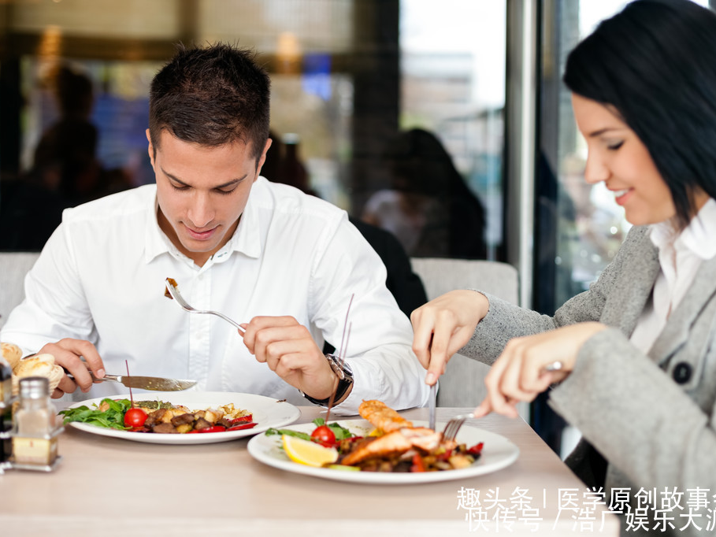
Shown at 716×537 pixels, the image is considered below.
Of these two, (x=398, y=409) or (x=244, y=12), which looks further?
(x=244, y=12)

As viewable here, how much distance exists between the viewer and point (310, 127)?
3.19m

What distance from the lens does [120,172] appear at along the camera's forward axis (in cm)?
319

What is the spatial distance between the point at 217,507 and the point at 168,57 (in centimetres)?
258

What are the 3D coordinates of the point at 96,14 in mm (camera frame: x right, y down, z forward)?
(-1051, -1021, 3158)

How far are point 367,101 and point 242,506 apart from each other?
8.04ft

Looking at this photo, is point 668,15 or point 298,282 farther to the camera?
point 298,282

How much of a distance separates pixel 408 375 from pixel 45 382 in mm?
759

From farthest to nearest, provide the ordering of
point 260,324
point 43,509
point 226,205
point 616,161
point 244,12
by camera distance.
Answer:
point 244,12 > point 226,205 > point 260,324 > point 616,161 > point 43,509

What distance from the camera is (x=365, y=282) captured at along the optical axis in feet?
6.10

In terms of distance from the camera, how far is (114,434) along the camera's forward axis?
1.17 metres

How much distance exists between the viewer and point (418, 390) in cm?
157

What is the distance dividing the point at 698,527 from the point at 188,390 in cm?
107

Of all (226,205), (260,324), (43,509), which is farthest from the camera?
(226,205)

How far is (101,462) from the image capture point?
1.10 m

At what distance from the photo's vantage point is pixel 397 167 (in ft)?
10.5

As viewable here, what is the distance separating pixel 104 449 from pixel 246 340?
28 cm

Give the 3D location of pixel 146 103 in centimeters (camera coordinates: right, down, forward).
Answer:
(-85, -67, 317)

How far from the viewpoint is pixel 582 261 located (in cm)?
285

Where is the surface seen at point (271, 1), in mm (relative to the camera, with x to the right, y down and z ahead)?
(-348, -1071, 3153)

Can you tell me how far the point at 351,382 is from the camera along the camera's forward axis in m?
1.47

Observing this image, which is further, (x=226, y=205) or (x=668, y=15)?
(x=226, y=205)

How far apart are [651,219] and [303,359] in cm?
61
